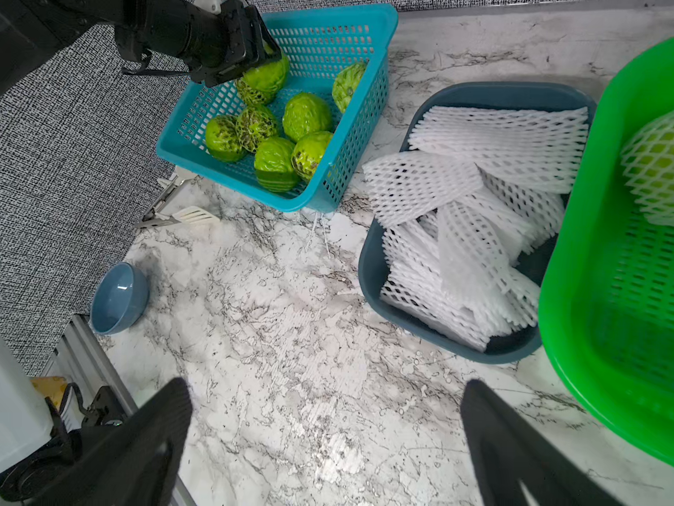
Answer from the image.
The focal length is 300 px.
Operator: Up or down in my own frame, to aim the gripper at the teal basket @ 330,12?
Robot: Move the gripper up.
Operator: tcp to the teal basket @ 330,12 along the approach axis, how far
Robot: 16.4 in along the approach axis.
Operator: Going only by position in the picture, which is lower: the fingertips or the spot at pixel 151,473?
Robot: The spot at pixel 151,473 is lower in the picture.
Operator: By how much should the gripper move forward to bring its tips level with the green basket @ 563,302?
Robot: 3.9 in.
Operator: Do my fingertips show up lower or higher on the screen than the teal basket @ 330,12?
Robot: In the image, the fingertips appear lower than the teal basket @ 330,12.
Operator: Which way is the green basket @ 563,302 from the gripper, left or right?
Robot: I'm going with right.
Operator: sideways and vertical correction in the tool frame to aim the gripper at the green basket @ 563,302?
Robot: Move 6.1 in right and 1.7 in down.
